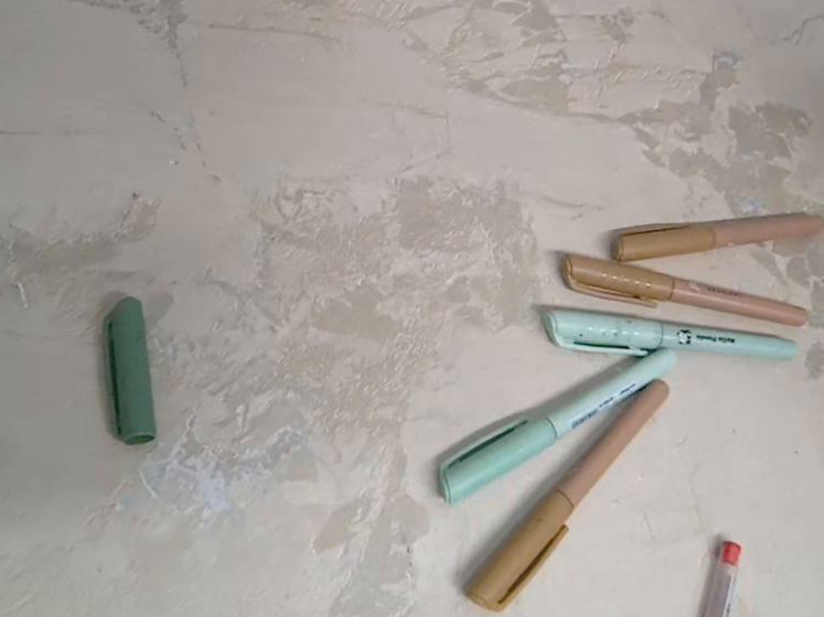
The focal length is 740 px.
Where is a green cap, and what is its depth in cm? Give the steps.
Location: (122, 326)
Edge pixels: (120, 300), (137, 444)
Span in the image = √((137 − 120)² + (444 − 300)²) = 145 px
Real span ≈ 5.8 cm
Distance from the camera = focal length × real span ÷ span in the image = 740 × 5.8 ÷ 145 = 29.6 cm
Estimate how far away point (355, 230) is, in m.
0.36
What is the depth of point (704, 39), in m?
0.47
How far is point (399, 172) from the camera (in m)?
0.38
